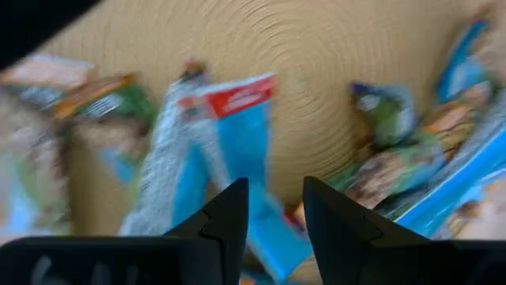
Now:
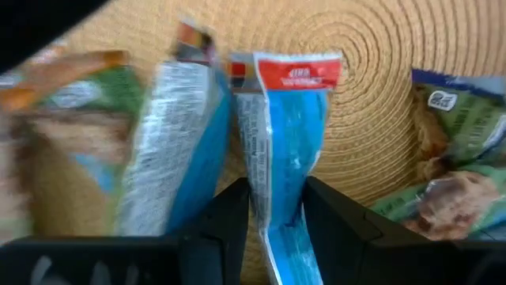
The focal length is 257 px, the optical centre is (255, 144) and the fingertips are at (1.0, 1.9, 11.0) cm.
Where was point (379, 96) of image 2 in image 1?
[326, 101]
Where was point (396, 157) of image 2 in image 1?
[341, 145]
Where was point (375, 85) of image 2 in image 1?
[324, 92]
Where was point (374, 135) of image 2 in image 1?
[325, 130]
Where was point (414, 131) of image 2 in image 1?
[354, 125]
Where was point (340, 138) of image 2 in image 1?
[300, 134]
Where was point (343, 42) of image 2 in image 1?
[298, 63]
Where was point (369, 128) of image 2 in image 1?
[321, 125]
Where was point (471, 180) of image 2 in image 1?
[388, 157]
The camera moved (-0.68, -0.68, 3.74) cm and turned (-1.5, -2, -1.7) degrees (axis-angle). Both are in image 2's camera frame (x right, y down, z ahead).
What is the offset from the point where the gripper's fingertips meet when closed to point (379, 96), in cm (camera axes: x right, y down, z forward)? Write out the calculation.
Match in image 1: (326, 101)
Lens distortion: small
Corrected for the turn = (326, 101) rotated by (1.5, 2, 1.7) degrees = (337, 96)
Parallax in x = 337 − 379 = -42 px
Pixels from centre = 337 − 255 = 82 px
Depth = (focal length × move right − pixels from centre × move ahead) ÷ parallax = (257 × (-0.68) − 82 × 3.74) ÷ (-42) = (-174.76 − 306.68) ÷ (-42) = -481.44 ÷ (-42) = 11.5 cm
Right of the camera = (x − centre x) × depth ÷ focal length = (379 − 255) × 11.5 ÷ 257 = 5.5 cm
Down from the camera = (y − centre y) × depth ÷ focal length = (96 − 144) × 11.5 ÷ 257 = -2.1 cm
From the fingertips = (right, down, depth) − fingertips = (5.5, -2.1, 11.5) − (1.0, 1.9, 11.0) = (4.5, -4.0, 0.5) cm
Would closing now pinch that exact spot? no
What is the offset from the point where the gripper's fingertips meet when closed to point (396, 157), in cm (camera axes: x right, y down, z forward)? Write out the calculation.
Match in image 1: (341, 145)
Lens distortion: small
Corrected for the turn = (341, 145) rotated by (1.5, 2, 1.7) degrees = (351, 141)
Parallax in x = 351 − 396 = -45 px
Pixels from centre = 351 − 255 = 96 px
Depth = (focal length × move right − pixels from centre × move ahead) ÷ parallax = (257 × (-0.68) − 96 × 3.74) ÷ (-45) = (-174.76 − 359.04) ÷ (-45) = -533.8 ÷ (-45) = 11.9 cm
Right of the camera = (x − centre x) × depth ÷ focal length = (396 − 255) × 11.9 ÷ 257 = 6.5 cm
Down from the camera = (y − centre y) × depth ÷ focal length = (157 − 144) × 11.9 ÷ 257 = 0.6 cm
From the fingertips = (right, down, depth) − fingertips = (6.5, 0.6, 11.9) − (1.0, 1.9, 11.0) = (5.5, -1.3, 0.9) cm
Would closing now pinch that exact spot? no
